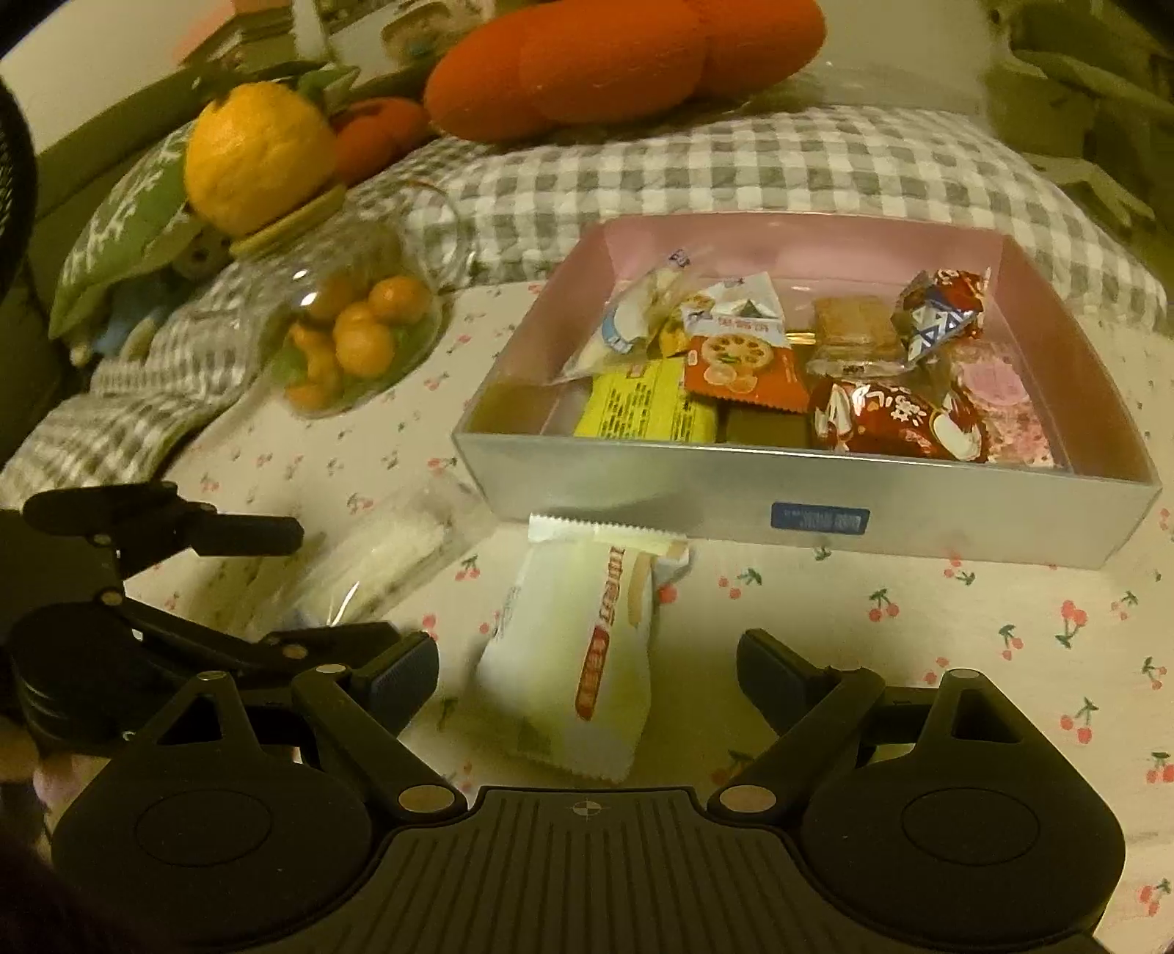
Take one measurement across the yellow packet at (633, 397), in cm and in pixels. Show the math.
True size ≈ 4.8 cm
Edge pixels: (590, 395), (708, 401)
Size in pixels = √((708 − 590)² + (401 − 395)²) = 118 px
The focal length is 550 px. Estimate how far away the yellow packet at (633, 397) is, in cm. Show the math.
Depth = focal length × true size / size in pixels = 550 × 4.8 / 118 = 22.4 cm
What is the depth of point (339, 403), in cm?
31.8
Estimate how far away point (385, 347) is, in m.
0.307
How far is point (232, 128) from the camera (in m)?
0.196
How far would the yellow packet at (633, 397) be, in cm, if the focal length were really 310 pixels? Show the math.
Depth = focal length × true size / size in pixels = 310 × 4.8 / 118 = 12.6 cm
